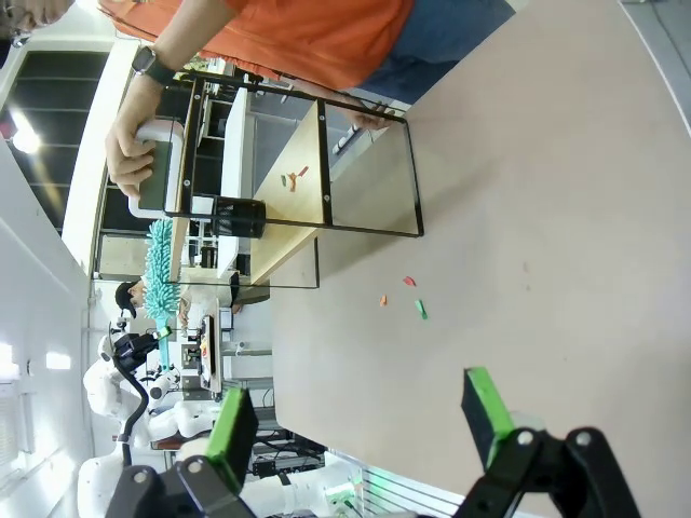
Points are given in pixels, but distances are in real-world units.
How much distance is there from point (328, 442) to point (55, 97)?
22.734ft

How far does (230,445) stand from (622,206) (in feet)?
1.175

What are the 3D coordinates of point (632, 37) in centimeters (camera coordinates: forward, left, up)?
(25.3, -28.0, 22.5)

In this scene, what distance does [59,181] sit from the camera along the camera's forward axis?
4.648 metres

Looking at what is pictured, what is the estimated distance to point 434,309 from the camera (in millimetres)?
535

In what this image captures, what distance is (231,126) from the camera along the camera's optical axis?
2.411 metres

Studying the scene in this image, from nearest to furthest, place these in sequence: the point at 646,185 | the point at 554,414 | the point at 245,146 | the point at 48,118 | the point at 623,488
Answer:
1. the point at 623,488
2. the point at 646,185
3. the point at 554,414
4. the point at 245,146
5. the point at 48,118

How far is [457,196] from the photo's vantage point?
1.636 feet

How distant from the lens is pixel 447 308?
1.669 ft

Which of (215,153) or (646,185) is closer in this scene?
(646,185)

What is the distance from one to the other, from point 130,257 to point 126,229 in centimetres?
44.4

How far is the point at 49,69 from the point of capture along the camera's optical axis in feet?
15.083

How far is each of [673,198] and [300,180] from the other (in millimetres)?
482

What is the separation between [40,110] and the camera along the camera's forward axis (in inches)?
177.99

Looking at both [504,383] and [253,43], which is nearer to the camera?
[504,383]

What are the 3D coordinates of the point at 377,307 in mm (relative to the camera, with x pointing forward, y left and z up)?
(670, -54, -70)

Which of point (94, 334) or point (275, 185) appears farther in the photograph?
point (94, 334)

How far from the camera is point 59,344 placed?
3.556m

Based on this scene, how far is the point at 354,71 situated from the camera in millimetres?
633

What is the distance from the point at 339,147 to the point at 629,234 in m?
2.221

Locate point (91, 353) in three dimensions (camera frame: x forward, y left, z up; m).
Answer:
(4.770, 3.777, -1.282)

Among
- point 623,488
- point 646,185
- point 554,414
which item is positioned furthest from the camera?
point 554,414

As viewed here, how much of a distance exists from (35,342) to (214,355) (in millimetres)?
2257
